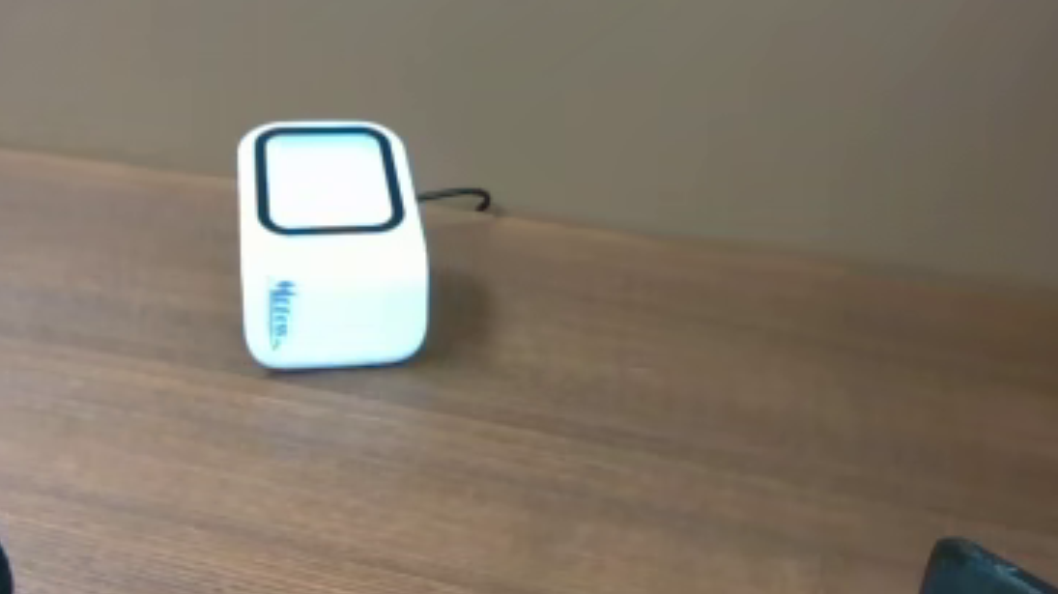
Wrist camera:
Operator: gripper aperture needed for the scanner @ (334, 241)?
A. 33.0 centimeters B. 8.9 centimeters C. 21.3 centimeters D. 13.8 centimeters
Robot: B
